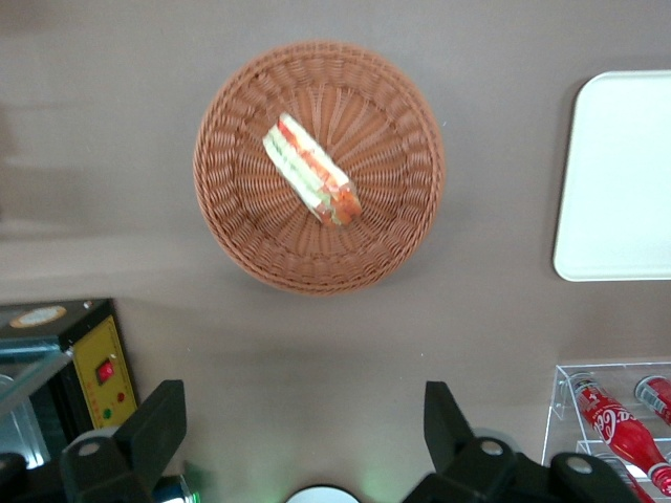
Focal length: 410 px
In this image, the depth of the spot at (652, 296) is roughly 57.2 cm.
In the real scene, the spot at (295, 340) and the spot at (652, 296) are separated by 51.4 cm, point to point.
The distance between the lens and the spot at (153, 168) is 52.8 cm.
The spot at (35, 169) lies at roughly 52.9 cm from the camera.
Looking through the camera, the spot at (571, 144) is about 51.2 cm away.
Along the camera's viewing axis, the spot at (169, 196) is 53.8 cm out.
The estimated depth of the spot at (24, 337) from the camera is 46.9 cm.
